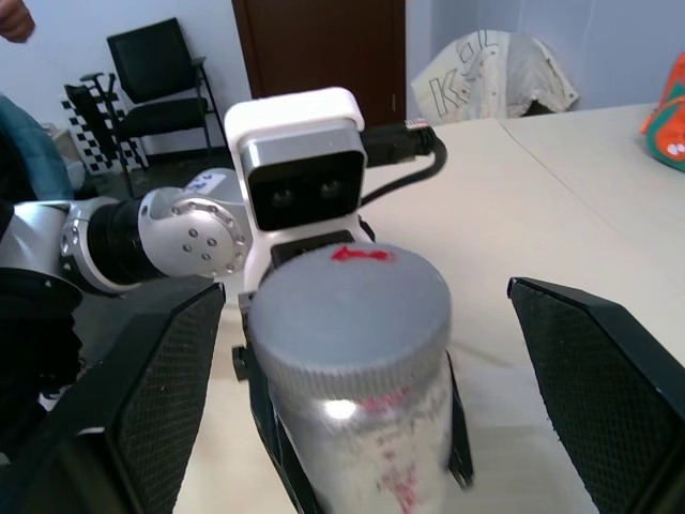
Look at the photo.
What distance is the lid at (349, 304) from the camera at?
10.1 centimetres

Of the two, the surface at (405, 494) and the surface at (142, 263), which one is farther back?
the surface at (142, 263)

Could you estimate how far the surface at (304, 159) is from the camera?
14.9 centimetres

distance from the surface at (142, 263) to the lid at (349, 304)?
21.7 centimetres

